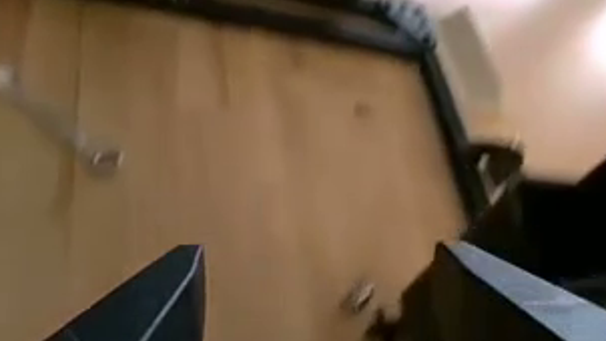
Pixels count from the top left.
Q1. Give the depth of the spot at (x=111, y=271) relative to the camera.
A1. I'd estimate 44.8 centimeters.

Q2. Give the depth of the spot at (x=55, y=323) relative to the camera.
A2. I'd estimate 41.3 centimeters.

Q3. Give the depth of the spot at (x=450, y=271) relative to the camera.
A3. I'd estimate 10.2 centimeters.

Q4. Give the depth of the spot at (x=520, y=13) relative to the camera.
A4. I'd estimate 107.1 centimeters.

